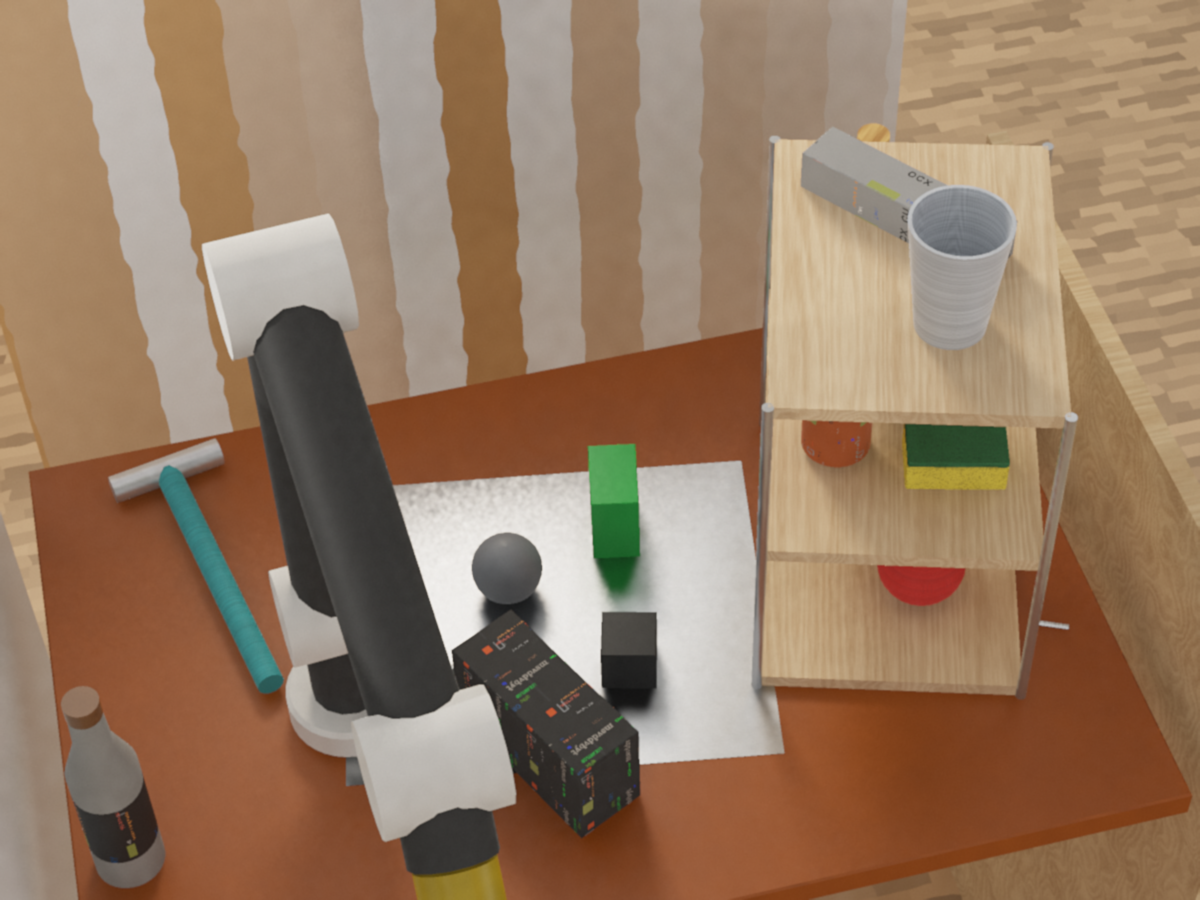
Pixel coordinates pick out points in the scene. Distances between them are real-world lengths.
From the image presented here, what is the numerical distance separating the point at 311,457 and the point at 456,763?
24.1cm

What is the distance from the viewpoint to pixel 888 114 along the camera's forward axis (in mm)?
2571

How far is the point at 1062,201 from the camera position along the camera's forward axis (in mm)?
3881

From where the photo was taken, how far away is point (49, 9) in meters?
2.21

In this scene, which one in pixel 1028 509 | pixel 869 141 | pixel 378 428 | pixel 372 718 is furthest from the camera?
pixel 378 428

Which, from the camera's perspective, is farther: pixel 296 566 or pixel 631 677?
pixel 631 677

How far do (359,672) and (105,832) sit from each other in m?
0.43

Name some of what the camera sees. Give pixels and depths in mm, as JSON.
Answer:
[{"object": "box", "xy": [553, 723], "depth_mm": 2022}, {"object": "hammer", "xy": [204, 547], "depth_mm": 2254}]

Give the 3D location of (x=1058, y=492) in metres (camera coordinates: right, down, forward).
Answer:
(0.370, 0.034, 1.930)

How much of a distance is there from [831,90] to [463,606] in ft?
2.32

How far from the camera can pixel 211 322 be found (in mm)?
2554

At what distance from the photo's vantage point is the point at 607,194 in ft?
8.39

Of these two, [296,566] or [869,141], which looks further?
[869,141]

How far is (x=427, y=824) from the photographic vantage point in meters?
1.64

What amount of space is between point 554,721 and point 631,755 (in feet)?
0.24

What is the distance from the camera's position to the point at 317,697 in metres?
2.11

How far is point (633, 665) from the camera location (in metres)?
2.14

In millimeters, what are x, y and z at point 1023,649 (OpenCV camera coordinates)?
(371, 175, 2097)
